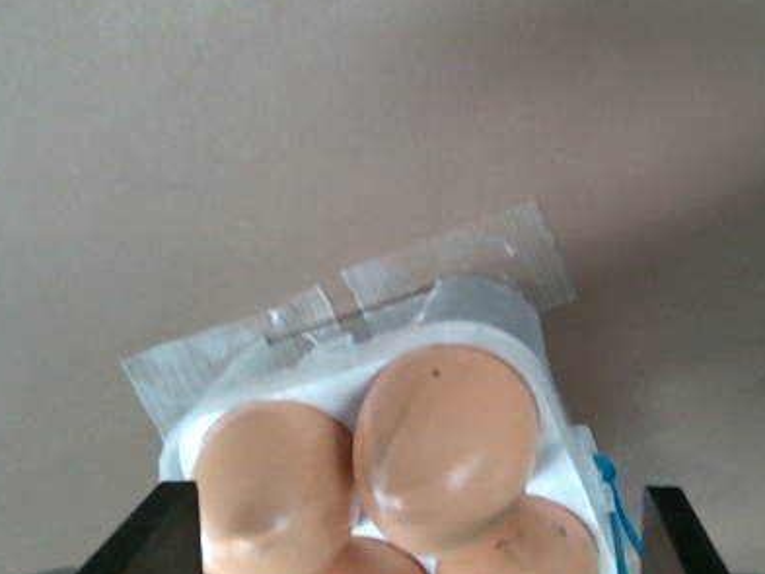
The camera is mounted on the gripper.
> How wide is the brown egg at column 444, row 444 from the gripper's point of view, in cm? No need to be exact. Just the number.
4
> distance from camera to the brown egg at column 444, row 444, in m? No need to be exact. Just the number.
0.16
